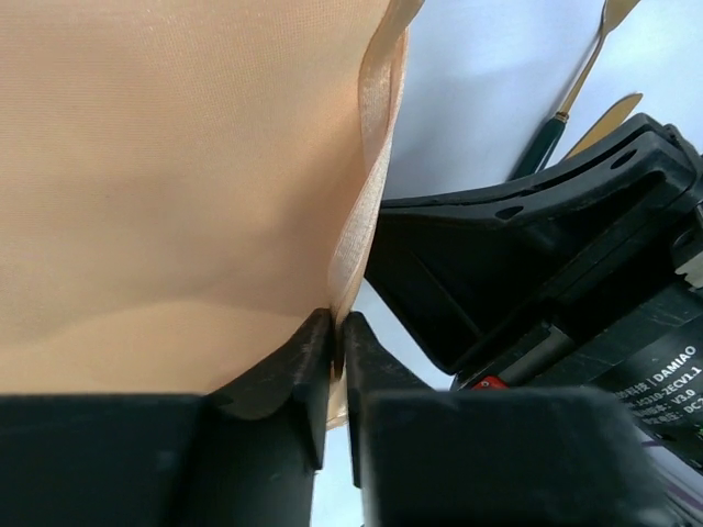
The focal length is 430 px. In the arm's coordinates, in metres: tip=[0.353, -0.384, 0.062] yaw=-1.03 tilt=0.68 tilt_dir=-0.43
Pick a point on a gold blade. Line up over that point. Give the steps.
Gold blade: pixel (633, 99)
Where the gripper would land: (287, 268)
Gap right in the image ~ 0.253 m
Gap up in the image ~ 0.044 m
Image right, in the arm's axes = (cos(yaw), sin(yaw)) = (cos(-1.03), sin(-1.03)) = (0.515, -0.857)
Image up, in the arm's axes = (-sin(yaw), cos(yaw)) = (0.857, 0.515)
Move = gap right * image right + gap up * image up = 0.253 * (0.515, -0.857) + 0.044 * (0.857, 0.515) = (0.168, -0.194) m
Target = tip + move = (0.353, -0.384) + (0.168, -0.194) = (0.521, -0.578) m
Distance to move = sqrt(0.168**2 + (-0.194)**2) = 0.257 m
Already lined up (within 0.02 m)? 0.257 >= 0.02, so no
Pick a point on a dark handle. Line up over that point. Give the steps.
Dark handle: pixel (538, 153)
Where the gripper would land: (287, 268)
Gap right in the image ~ 0.156 m
Gap up in the image ~ 0.024 m
Image right, in the arm's axes = (cos(yaw), sin(yaw)) = (cos(-1.03), sin(-1.03)) = (0.515, -0.857)
Image up, in the arm's axes = (-sin(yaw), cos(yaw)) = (0.857, 0.515)
Move = gap right * image right + gap up * image up = 0.156 * (0.515, -0.857) + 0.024 * (0.857, 0.515) = (0.101, -0.121) m
Target = tip + move = (0.353, -0.384) + (0.101, -0.121) = (0.454, -0.505) m
Distance to move = sqrt(0.101**2 + (-0.121)**2) = 0.158 m
Already lined up (within 0.02 m)? 0.158 >= 0.02, so no
